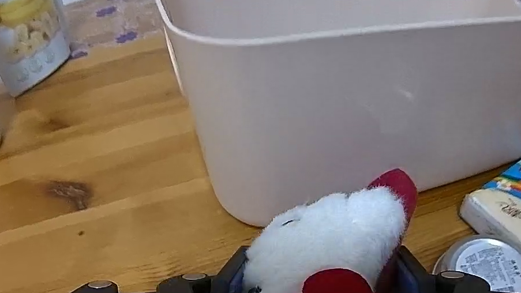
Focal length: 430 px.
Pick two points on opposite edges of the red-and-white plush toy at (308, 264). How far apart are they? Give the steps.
Physical span ≈ 4.4 cm
Edge pixels: (249, 248), (391, 287)
Apparent span = sqrt((391 - 249)^2 + (287 - 248)^2) = 147 px
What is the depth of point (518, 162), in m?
0.241
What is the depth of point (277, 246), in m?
0.123
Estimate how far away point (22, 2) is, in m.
0.308
